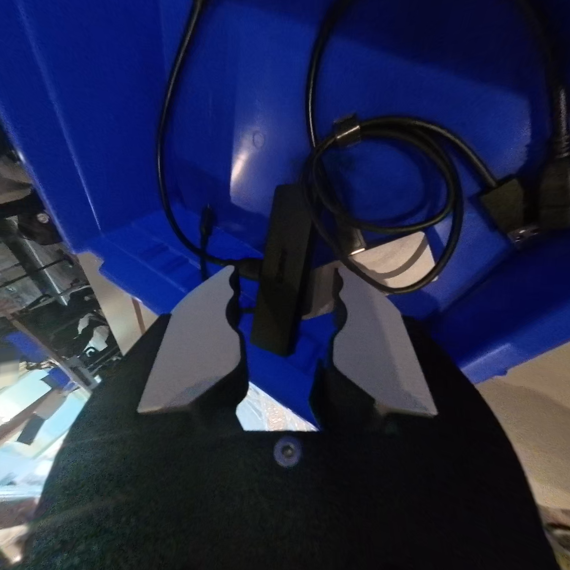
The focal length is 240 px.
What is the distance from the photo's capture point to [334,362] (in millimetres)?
73

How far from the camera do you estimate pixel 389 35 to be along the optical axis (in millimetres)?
111

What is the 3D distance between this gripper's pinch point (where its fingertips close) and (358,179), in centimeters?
7.4

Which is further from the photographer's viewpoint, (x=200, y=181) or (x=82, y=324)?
(x=82, y=324)

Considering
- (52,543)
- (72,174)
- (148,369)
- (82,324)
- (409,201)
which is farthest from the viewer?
(82,324)

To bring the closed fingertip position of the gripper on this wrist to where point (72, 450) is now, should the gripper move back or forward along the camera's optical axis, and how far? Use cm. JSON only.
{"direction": "back", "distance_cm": 9.1}

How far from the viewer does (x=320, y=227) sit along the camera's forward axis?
0.142 meters

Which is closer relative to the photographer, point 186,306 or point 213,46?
point 186,306

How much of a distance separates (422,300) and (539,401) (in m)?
0.113

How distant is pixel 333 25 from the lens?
0.385 feet

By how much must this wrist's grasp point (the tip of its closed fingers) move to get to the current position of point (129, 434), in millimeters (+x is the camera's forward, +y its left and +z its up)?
(-88, 37, -44)

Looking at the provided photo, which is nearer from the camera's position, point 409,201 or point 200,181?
point 409,201

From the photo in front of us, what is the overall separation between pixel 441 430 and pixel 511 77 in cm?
14.2

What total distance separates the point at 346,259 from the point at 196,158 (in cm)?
15.7

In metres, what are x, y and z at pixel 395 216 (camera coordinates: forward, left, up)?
(0.153, -0.071, 0.044)

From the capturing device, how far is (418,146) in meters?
0.119

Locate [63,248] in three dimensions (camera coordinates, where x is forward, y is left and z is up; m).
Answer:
(2.782, 2.575, 0.423)

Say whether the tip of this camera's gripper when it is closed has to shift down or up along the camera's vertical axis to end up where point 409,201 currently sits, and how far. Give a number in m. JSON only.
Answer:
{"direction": "up", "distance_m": 0.042}

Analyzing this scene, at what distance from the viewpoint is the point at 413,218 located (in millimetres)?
148

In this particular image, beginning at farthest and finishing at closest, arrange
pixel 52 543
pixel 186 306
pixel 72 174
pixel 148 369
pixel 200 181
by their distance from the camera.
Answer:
pixel 200 181 → pixel 72 174 → pixel 186 306 → pixel 148 369 → pixel 52 543

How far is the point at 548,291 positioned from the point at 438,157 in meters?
0.077

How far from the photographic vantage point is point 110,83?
0.154 m

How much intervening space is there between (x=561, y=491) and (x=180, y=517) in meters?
0.340

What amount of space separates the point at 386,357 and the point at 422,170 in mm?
114

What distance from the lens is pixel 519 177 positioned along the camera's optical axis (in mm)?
116

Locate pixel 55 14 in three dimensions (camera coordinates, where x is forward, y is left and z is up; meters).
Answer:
(0.125, 0.120, 0.142)

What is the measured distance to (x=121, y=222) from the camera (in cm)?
21.2
